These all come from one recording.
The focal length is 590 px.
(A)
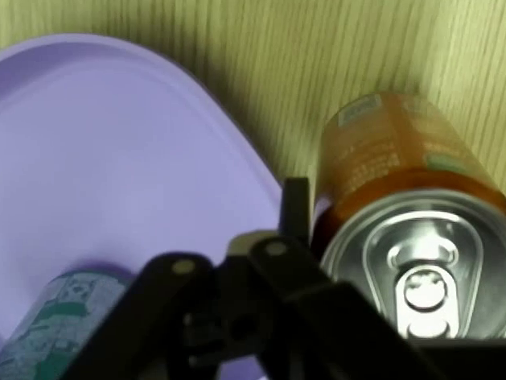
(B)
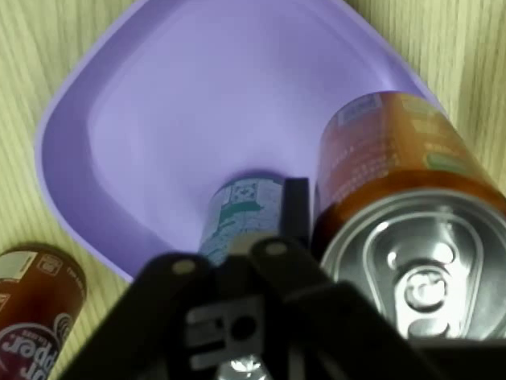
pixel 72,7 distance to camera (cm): 28.4
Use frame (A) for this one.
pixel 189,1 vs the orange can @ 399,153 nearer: orange can @ 399,153
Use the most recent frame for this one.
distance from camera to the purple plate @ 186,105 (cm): 30.5
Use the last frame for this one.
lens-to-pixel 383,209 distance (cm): 13.9
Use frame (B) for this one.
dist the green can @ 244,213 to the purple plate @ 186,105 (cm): 6.7
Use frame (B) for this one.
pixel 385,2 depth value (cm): 27.1
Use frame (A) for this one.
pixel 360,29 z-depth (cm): 23.9
